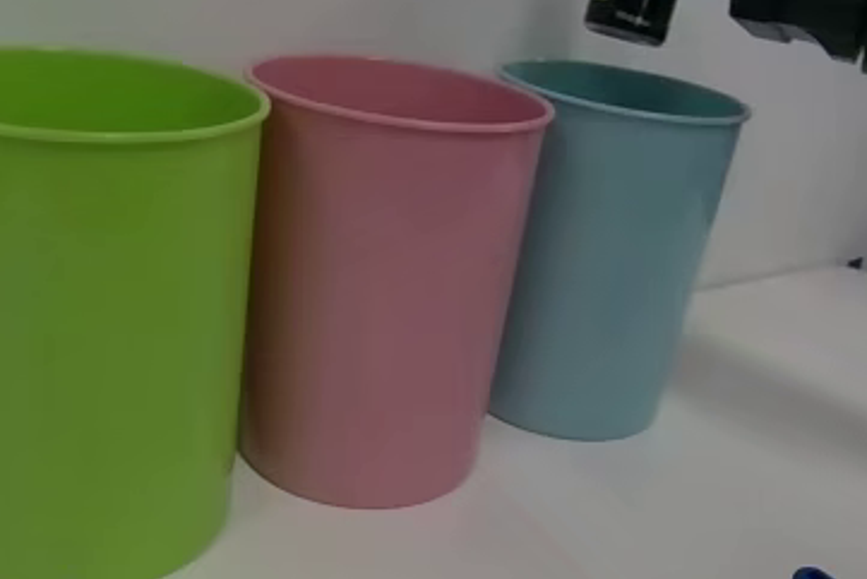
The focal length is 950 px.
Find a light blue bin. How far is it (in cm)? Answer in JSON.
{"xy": [625, 198], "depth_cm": 53.5}
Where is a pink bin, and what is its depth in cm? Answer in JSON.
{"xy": [385, 234], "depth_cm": 44.5}
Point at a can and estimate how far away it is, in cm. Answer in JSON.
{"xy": [625, 1], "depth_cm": 52.2}
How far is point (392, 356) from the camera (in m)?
0.475
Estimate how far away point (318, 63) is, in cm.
55.6
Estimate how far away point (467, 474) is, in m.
0.548
